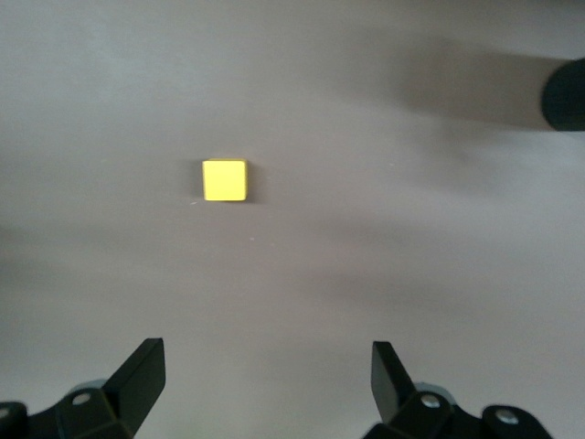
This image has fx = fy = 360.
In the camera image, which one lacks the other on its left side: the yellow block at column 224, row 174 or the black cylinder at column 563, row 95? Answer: The yellow block.
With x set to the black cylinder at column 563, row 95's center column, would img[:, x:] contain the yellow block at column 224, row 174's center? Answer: No.
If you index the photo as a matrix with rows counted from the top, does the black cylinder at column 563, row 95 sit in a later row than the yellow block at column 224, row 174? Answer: No.
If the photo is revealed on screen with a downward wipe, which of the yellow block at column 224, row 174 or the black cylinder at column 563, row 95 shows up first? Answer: The black cylinder.
